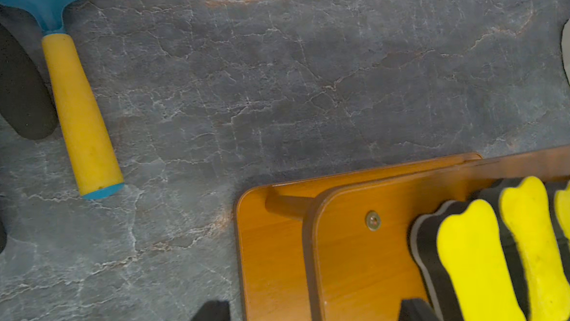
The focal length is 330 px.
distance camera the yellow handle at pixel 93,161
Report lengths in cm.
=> about 20.3 centimeters
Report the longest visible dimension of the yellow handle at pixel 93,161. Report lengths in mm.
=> about 102 millimeters
